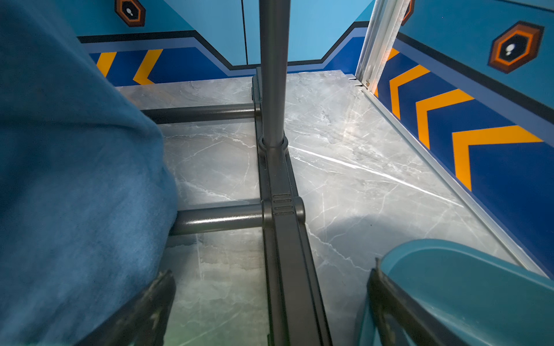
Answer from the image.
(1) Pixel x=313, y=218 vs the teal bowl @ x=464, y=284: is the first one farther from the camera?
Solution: yes
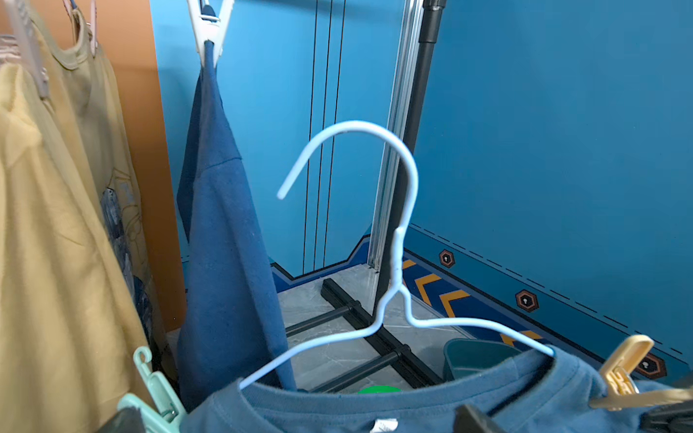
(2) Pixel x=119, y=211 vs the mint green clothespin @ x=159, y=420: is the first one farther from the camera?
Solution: yes
